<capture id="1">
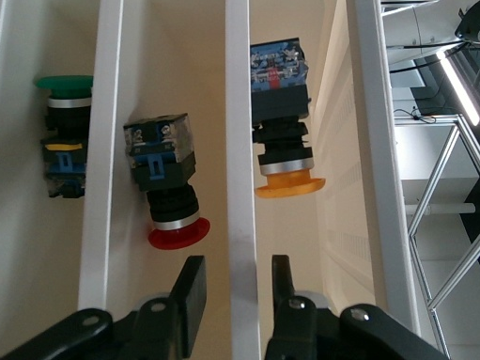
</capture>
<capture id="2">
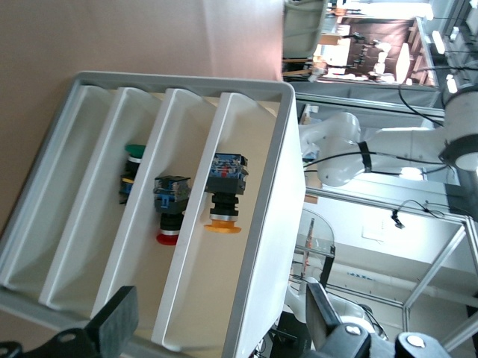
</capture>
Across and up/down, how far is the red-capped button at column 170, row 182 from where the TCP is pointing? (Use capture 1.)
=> left by 1.6 in, up by 1.4 in
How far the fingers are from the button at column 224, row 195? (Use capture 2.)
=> 5.3 in
